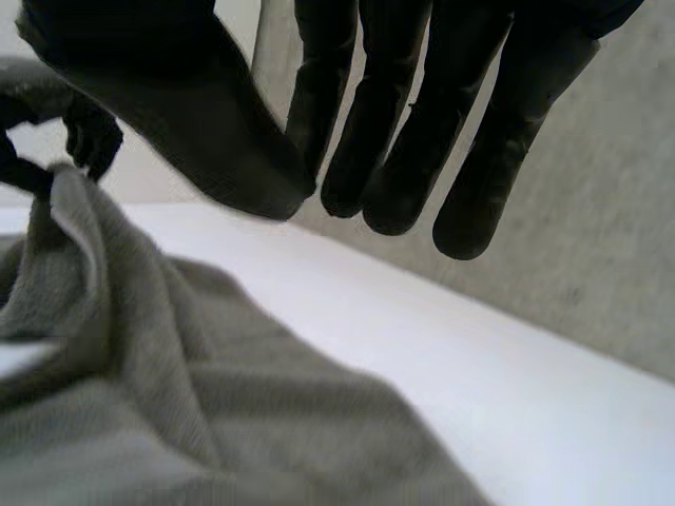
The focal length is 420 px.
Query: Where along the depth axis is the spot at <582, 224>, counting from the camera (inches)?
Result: approximately 24.4 in
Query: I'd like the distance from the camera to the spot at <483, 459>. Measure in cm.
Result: approximately 35.8 cm
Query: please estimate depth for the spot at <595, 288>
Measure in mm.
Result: approximately 618 mm
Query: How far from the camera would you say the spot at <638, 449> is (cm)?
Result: approximately 41.8 cm
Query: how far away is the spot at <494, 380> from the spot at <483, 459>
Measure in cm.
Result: approximately 14.9 cm
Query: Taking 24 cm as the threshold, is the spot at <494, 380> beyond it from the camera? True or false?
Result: true
